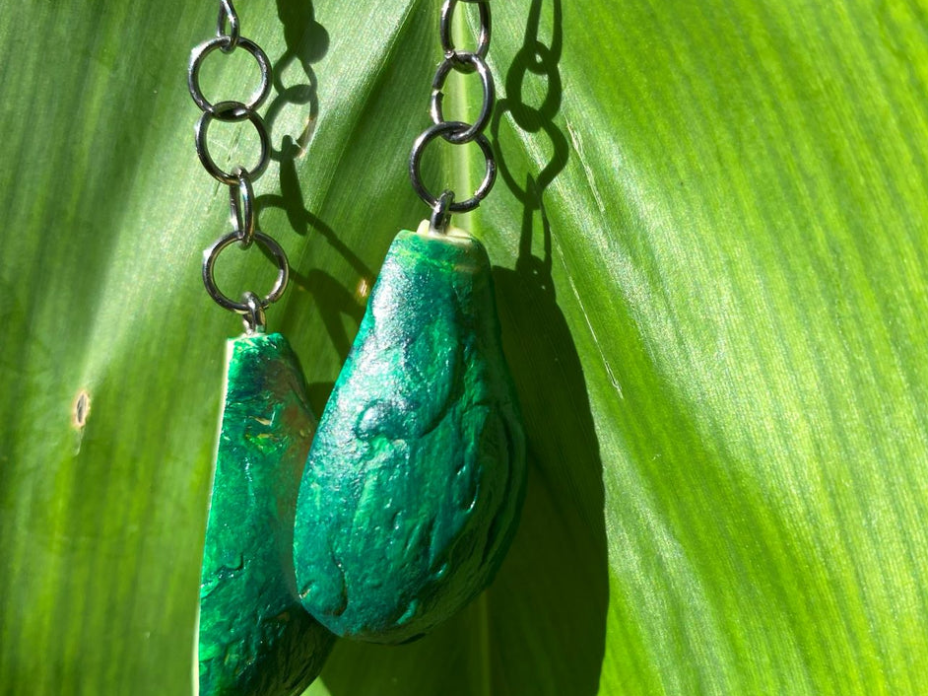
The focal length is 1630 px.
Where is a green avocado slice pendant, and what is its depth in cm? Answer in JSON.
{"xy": [412, 450], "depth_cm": 12.0}
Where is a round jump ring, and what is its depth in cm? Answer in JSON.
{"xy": [449, 133], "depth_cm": 12.7}
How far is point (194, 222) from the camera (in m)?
0.139
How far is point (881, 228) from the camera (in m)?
0.117
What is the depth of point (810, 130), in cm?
11.9
